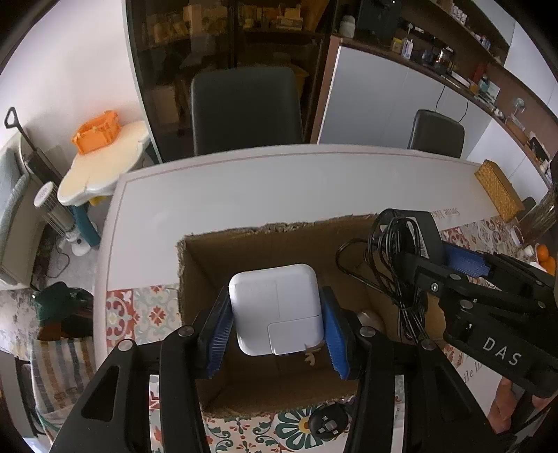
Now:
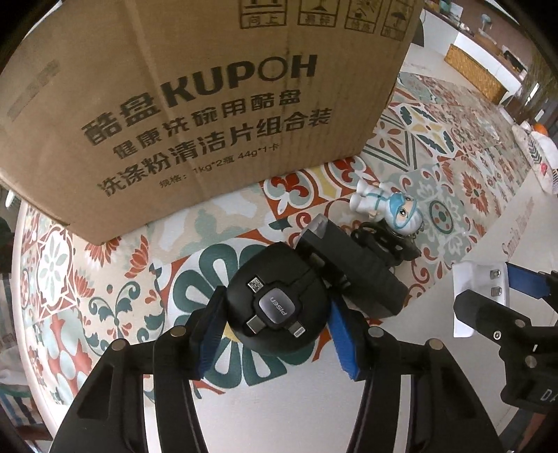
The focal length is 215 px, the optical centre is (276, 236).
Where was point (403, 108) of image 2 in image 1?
hidden
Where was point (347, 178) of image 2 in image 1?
hidden
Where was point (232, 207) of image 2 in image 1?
hidden
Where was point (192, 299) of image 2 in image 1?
[287, 417]
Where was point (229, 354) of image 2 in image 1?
[300, 437]
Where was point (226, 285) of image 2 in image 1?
[304, 412]
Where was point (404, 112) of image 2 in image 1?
hidden
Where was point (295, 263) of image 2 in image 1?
[339, 413]
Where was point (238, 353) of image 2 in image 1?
[304, 437]
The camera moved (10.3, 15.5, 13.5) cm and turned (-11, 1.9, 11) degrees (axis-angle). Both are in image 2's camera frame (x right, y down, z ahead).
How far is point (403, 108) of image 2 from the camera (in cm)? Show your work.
Match in image 1: hidden, so can't triangulate
Estimated depth ~ 20.4 cm
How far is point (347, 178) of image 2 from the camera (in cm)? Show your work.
Match in image 1: hidden, so can't triangulate
Estimated depth ~ 15.8 cm
